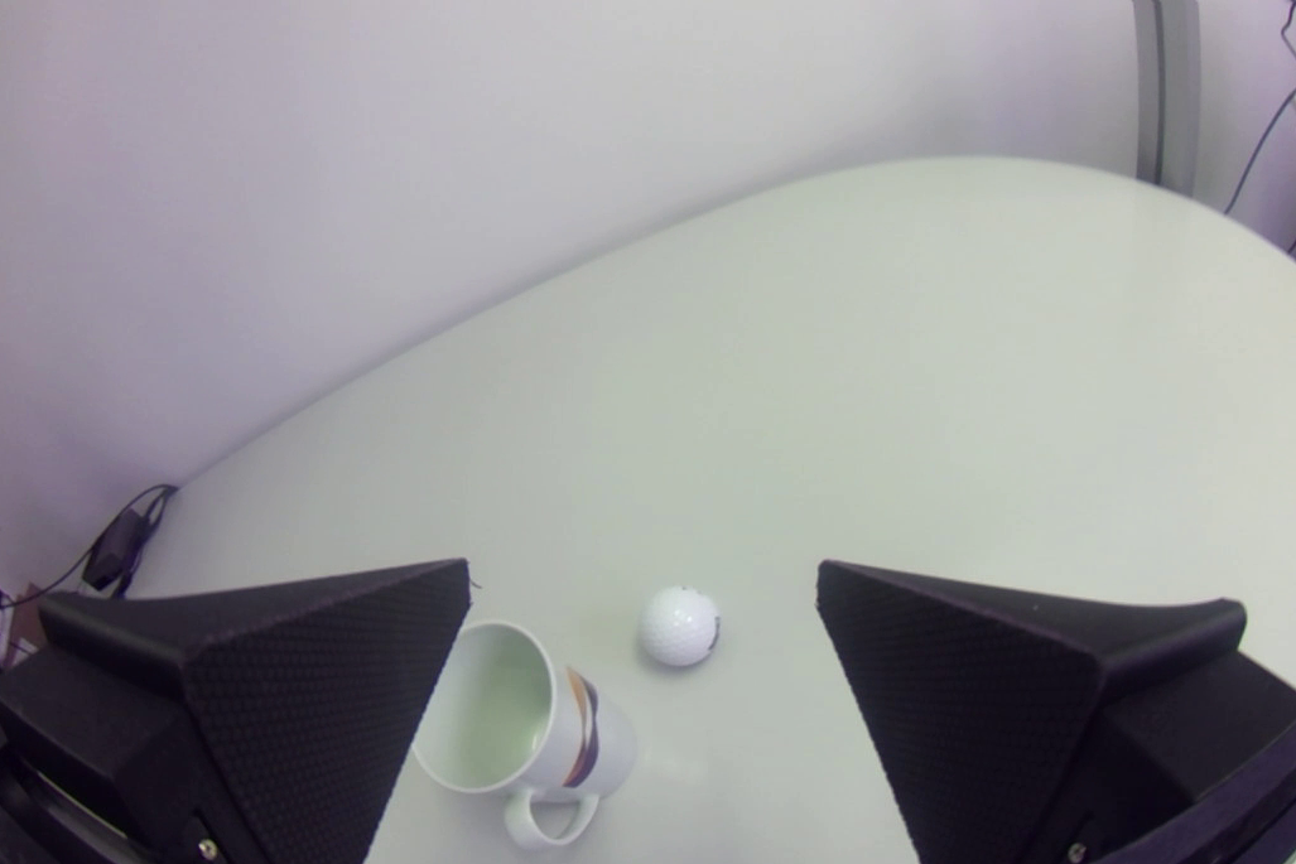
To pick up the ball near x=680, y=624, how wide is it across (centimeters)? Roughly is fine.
4 cm
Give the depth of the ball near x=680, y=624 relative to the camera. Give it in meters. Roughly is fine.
0.28 m
